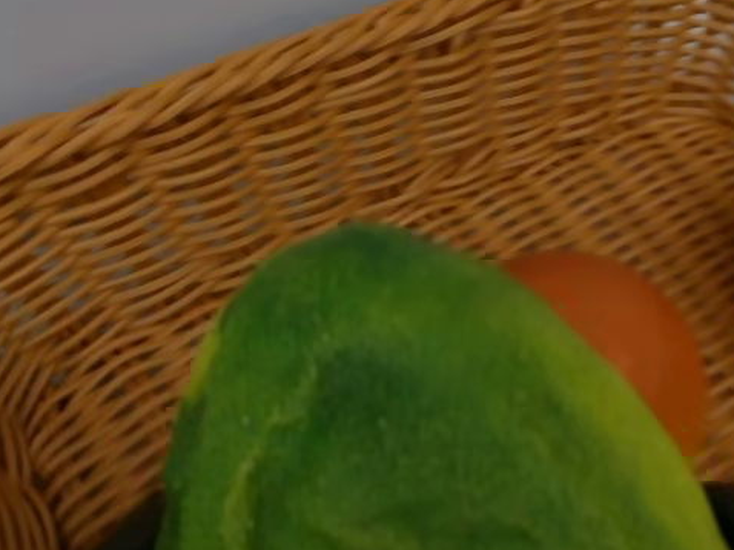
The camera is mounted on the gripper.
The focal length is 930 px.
(1) depth from camera for the green citrus near (427, 453)
Solution: 6.9 cm
(2) The spot at pixel (564, 367) — depth?
Solution: 7.5 cm
(3) ok so the spot at pixel (432, 355) and the spot at pixel (17, 51), which one is further away from the camera in this shot
Solution: The spot at pixel (17, 51)
(4) Estimate how far from the lens the spot at pixel (258, 85) is.
Solution: 22.7 cm
(5) What's the camera-distance offset of the spot at pixel (106, 129) beyond the spot at pixel (409, 401)?
Solution: 14.4 cm
